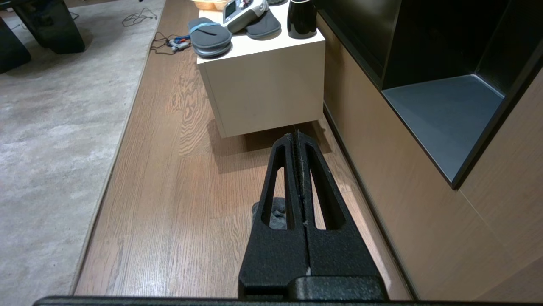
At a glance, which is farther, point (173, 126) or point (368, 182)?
point (173, 126)

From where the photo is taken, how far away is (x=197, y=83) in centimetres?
146.8

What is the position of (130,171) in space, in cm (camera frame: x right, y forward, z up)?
(-53.9, 105.7, -8.2)

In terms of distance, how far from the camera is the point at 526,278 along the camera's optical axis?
13.15 inches

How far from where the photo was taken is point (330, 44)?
36.22 inches

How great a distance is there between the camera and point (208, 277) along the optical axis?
74.8cm

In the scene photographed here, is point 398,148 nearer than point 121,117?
Yes

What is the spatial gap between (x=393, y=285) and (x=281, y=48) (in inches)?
27.77

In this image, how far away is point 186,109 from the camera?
130.1 cm

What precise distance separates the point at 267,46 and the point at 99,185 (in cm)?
79.5

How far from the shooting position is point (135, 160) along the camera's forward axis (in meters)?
1.095

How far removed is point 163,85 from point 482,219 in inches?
57.68

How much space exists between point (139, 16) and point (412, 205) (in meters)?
2.451

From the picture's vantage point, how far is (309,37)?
0.810 meters

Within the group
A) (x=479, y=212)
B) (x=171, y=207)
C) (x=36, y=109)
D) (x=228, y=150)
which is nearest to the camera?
(x=479, y=212)

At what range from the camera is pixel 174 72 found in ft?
5.090

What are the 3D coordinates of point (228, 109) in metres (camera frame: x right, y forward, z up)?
(-0.137, 0.893, 0.135)
